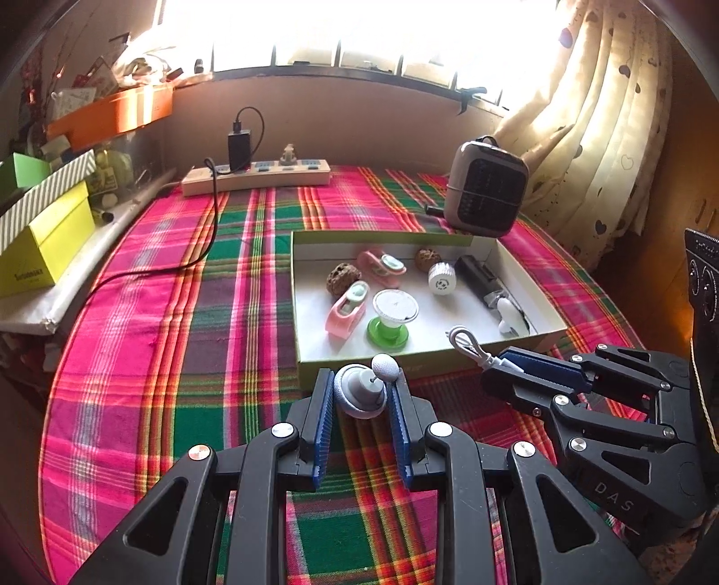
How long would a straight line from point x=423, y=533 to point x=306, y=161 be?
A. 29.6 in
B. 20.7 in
B. 20.7 in
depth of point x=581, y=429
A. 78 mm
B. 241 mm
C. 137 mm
A. 78 mm
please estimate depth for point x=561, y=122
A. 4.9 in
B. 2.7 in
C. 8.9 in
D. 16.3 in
D. 16.3 in
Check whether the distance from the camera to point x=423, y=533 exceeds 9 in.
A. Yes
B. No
B. No
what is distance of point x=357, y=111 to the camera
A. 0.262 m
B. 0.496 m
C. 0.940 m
B. 0.496 m
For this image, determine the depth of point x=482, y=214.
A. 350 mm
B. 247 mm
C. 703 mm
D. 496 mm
A. 350 mm
